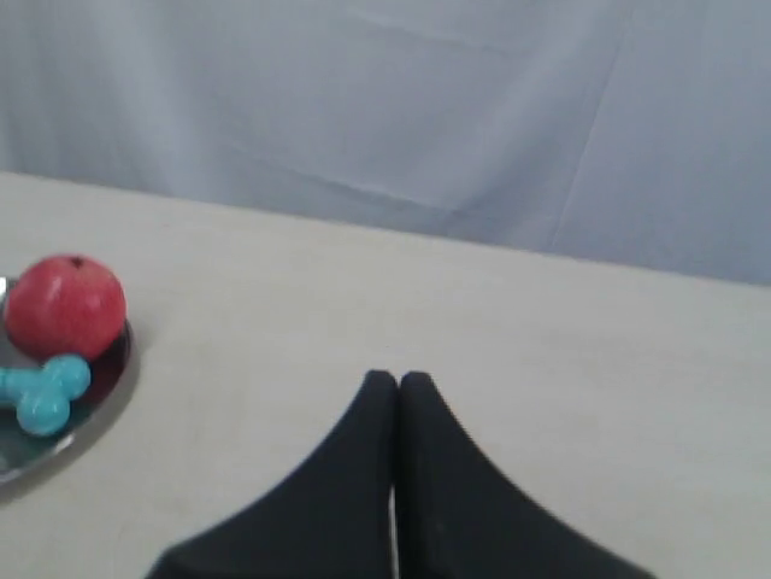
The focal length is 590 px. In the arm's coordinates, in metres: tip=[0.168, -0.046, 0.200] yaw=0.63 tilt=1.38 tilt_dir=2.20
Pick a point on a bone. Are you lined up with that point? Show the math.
Bone: at (41, 391)
Where the gripper would land, going straight down: below the picture
Offset right in the picture ≈ -0.221 m
Offset up in the picture ≈ 0.211 m
Picture right, in the arm's axes = (cos(yaw), sin(yaw)) = (cos(0.63), sin(0.63)) = (0.808, 0.589)
Picture up, in the arm's axes = (-sin(yaw), cos(yaw)) = (-0.589, 0.808)
Move = offset right × picture right + offset up × picture up = -0.221 × (0.808, 0.589) + 0.211 × (-0.589, 0.808) = (-0.303, 0.040) m
Goal = tip + move = (0.168, -0.046) + (-0.303, 0.040) = (-0.135, -0.006) m
Distance to move = √((-0.303)² + 0.040²) = 0.306 m
Lined up (within 0.02 m)? 0.306 ≥ 0.02, so no
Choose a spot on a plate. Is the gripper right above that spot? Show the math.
Plate: at (115, 368)
Where the gripper would land, going straight down: below the picture
Offset right in the picture ≈ -0.199 m
Offset up in the picture ≈ 0.262 m
Picture right, in the arm's axes = (cos(yaw), sin(yaw)) = (cos(0.63), sin(0.63)) = (0.808, 0.589)
Picture up, in the arm's axes = (-sin(yaw), cos(yaw)) = (-0.589, 0.808)
Move = offset right × picture right + offset up × picture up = -0.199 × (0.808, 0.589) + 0.262 × (-0.589, 0.808) = (-0.315, 0.094) m
Goal = tip + move = (0.168, -0.046) + (-0.315, 0.094) = (-0.147, 0.048) m
Distance to move = √((-0.315)² + 0.094²) = 0.329 m
Lined up (within 0.02 m)? 0.329 ≥ 0.02, so no
